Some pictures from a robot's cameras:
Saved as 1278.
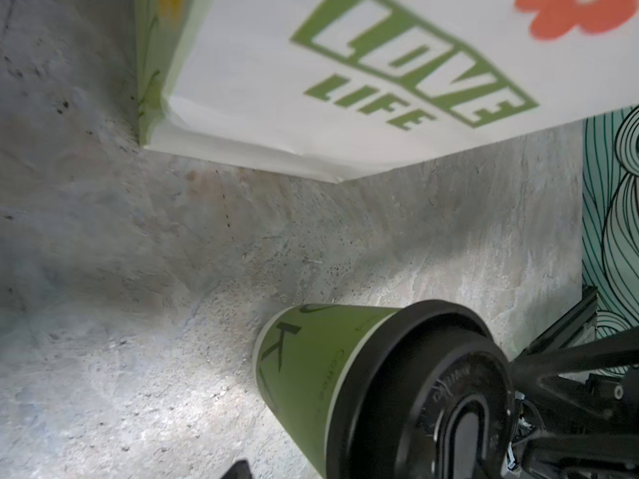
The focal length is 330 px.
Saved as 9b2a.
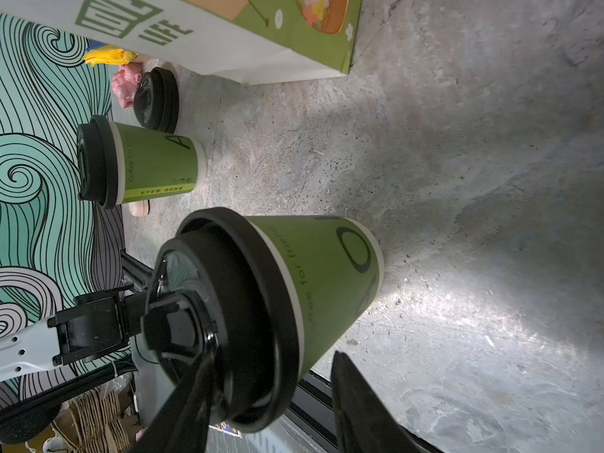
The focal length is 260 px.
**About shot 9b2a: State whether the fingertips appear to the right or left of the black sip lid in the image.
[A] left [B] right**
B

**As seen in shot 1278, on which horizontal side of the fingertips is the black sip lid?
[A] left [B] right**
B

